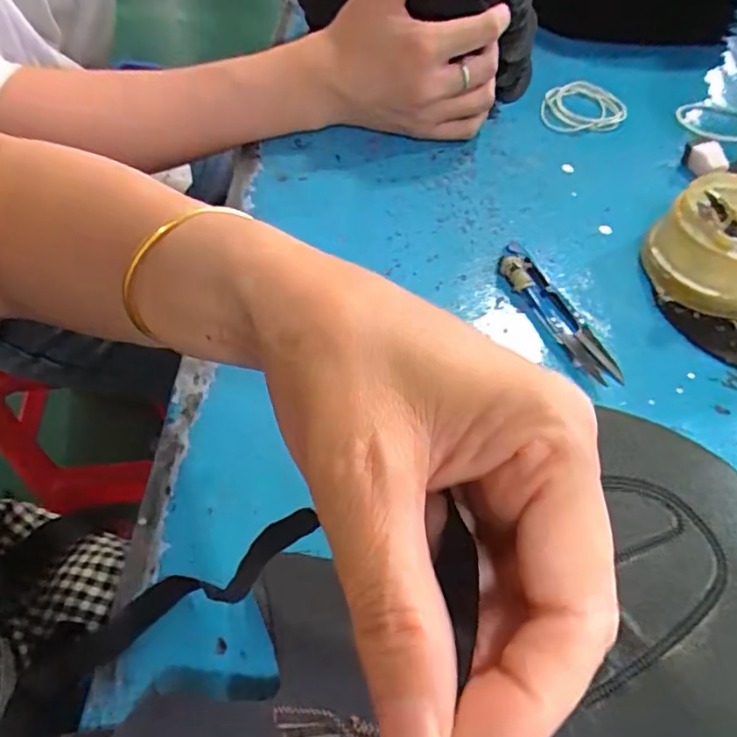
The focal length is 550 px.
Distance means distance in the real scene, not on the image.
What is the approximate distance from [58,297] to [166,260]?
0.096 meters

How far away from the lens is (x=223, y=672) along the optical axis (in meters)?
0.217

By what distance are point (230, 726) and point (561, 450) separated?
0.497ft

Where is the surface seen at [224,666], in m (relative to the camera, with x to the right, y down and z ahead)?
(-0.057, 0.117, 0.218)

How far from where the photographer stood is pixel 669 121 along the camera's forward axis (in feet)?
1.525

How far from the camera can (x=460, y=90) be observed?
397mm

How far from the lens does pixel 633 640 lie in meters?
0.215

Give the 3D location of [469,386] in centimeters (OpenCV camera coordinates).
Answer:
(2.2, 0.4, 12.3)

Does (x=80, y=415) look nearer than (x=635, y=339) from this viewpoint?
No

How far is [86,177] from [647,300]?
307 mm

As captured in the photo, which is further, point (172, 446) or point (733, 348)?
point (733, 348)

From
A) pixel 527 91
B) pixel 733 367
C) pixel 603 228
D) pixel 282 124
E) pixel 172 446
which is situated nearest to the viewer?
pixel 172 446

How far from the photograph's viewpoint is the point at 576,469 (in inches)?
4.50

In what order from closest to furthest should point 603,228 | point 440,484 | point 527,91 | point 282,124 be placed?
point 440,484, point 603,228, point 282,124, point 527,91

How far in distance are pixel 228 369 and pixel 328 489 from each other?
0.645 ft

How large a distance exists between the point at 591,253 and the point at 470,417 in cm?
28.0

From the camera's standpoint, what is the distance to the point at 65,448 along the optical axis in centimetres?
105.8

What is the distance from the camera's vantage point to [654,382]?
29.9 cm

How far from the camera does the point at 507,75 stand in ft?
1.520

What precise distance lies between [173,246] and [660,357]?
26.2 centimetres

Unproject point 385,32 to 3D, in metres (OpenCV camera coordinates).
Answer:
(0.011, -0.219, 0.362)

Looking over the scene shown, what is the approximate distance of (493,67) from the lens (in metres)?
0.402

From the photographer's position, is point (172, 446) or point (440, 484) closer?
point (440, 484)
